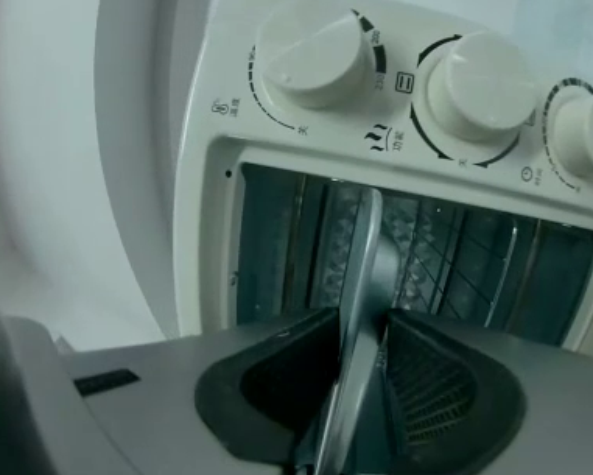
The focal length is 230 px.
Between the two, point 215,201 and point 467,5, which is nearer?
point 215,201

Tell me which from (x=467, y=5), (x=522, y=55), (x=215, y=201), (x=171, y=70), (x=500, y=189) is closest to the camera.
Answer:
(x=522, y=55)

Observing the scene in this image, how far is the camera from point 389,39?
0.06 metres

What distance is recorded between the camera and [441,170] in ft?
0.24

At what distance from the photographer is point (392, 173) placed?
3.20 inches

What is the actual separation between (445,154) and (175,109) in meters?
0.61

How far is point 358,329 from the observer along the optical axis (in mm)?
101

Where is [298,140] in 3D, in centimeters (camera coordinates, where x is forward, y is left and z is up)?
(8.3, 0.1, 3.5)

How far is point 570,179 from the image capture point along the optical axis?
55 millimetres

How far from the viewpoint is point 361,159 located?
80 mm

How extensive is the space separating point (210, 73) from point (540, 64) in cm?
14.1

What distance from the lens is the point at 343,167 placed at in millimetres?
86

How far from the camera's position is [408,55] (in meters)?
0.06

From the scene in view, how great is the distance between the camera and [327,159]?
0.09 metres

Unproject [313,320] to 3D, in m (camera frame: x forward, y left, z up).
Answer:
(0.099, -0.006, -0.034)

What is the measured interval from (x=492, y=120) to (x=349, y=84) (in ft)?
0.16

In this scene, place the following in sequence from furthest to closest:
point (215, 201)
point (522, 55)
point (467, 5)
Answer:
point (467, 5), point (215, 201), point (522, 55)

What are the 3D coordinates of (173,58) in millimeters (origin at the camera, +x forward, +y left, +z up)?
(442, 308, 380)

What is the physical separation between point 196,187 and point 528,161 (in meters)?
0.14

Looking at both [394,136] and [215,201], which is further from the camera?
[215,201]

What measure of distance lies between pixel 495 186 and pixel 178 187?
0.435 feet

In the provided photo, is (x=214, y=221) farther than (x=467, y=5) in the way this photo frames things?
No

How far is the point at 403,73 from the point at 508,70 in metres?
0.04
